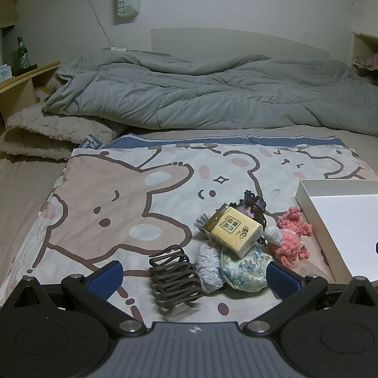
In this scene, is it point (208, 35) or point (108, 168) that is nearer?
point (108, 168)

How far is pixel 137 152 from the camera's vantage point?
599 millimetres

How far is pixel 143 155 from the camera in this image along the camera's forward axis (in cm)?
59.4

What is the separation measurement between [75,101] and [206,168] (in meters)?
0.49

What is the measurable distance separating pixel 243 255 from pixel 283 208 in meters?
0.20

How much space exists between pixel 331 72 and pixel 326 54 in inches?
11.35

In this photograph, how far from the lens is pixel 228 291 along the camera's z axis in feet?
0.96

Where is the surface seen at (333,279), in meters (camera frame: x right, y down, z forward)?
(0.254, 0.150, 0.293)

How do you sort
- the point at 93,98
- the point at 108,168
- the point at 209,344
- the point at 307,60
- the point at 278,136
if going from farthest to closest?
the point at 307,60 > the point at 278,136 > the point at 93,98 > the point at 108,168 > the point at 209,344

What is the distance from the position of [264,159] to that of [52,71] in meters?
1.18

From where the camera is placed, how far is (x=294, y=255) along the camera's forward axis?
30.1 centimetres

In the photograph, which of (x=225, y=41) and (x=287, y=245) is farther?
(x=225, y=41)

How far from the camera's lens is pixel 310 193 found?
1.498 ft

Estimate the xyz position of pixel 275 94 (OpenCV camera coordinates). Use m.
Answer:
(0.358, -0.410, 0.804)

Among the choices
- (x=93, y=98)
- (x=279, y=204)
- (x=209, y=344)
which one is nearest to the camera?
(x=209, y=344)

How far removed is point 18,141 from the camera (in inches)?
23.63

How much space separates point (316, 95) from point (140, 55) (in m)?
0.85

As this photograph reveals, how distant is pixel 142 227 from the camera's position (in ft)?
1.34

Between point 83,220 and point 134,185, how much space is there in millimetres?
152

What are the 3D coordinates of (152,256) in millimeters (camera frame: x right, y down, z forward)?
(-62, 112, 349)

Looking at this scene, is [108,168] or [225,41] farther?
[225,41]

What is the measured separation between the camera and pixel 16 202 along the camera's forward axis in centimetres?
47.2

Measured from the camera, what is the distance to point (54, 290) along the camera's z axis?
79 mm
